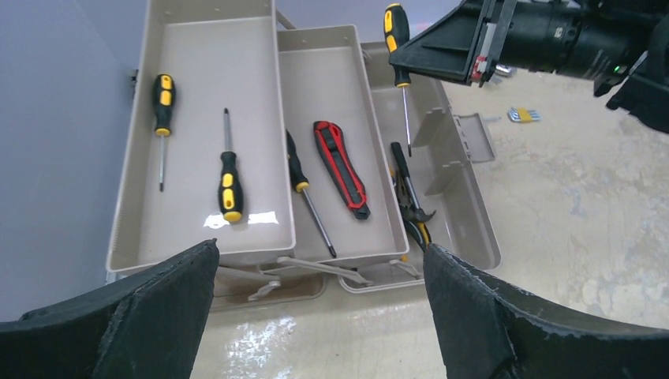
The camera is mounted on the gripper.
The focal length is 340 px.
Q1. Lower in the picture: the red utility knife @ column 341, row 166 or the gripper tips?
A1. the gripper tips

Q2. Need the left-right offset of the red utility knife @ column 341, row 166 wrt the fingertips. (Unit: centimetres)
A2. right: 1.1 centimetres

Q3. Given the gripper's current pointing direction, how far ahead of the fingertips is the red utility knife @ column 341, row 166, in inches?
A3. 9.7 inches

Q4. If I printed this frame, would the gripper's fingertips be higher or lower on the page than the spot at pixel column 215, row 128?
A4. lower

